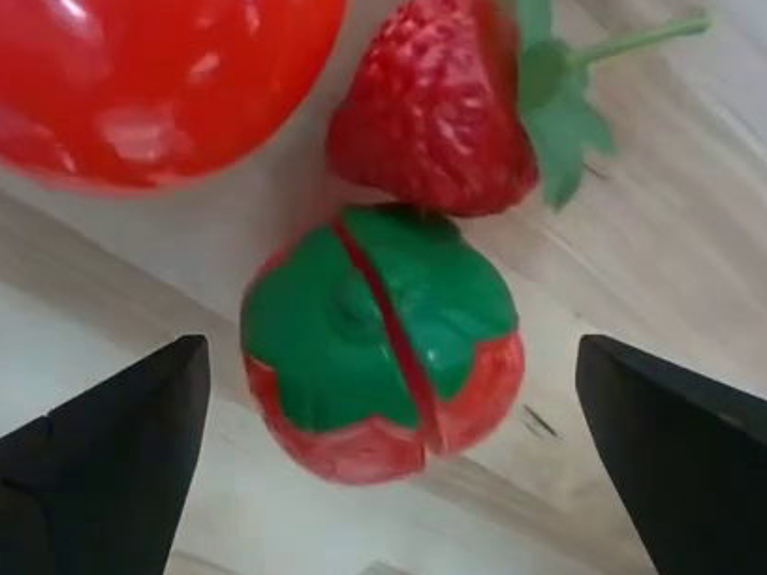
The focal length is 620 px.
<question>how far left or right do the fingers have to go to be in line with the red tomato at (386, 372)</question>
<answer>Probably 0.6 centimeters left.</answer>
